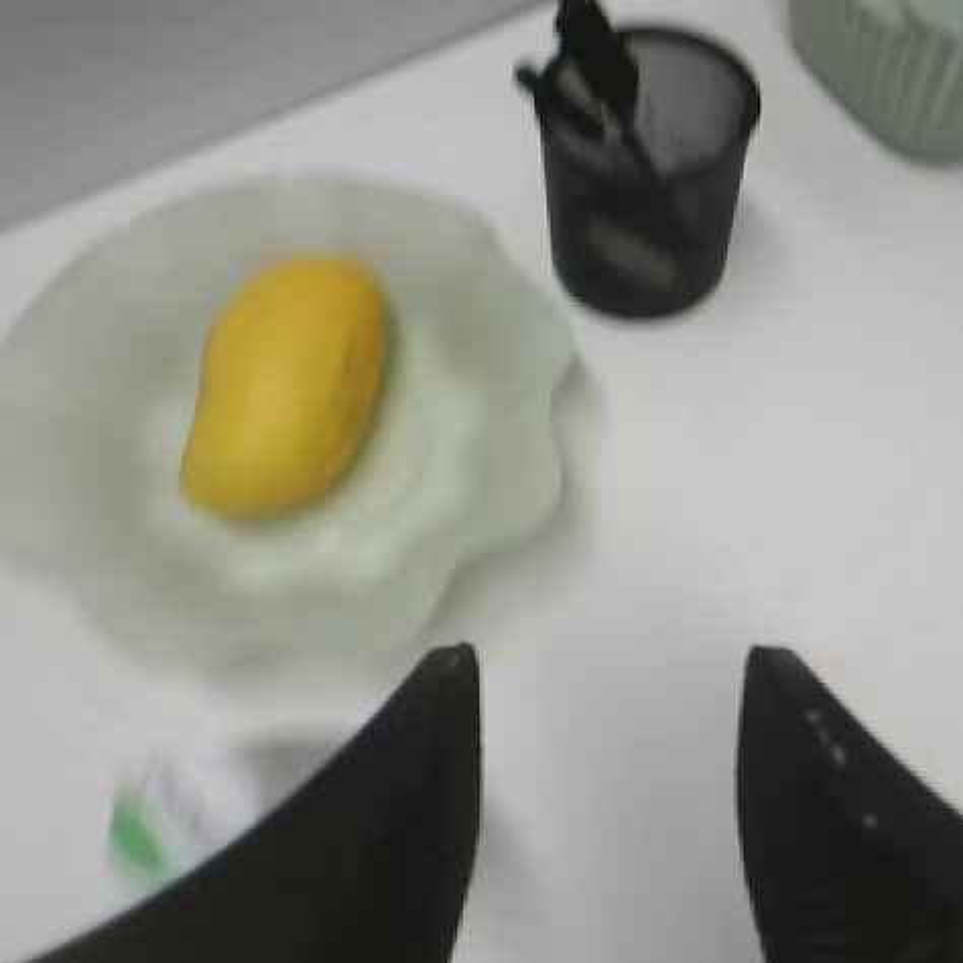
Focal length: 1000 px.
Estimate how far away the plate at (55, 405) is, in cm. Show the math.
Physical size ≈ 19.7 cm
Edges: (87, 610), (484, 220)
Size in the image = sqrt((484 - 87)^2 + (610 - 220)^2) = 557 px
Depth = focal length * physical size / size in the image = 1000 * 19.7 / 557 = 35.4 cm
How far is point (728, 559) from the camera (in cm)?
38.1
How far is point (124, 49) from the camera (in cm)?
42.3
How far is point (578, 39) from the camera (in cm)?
36.2
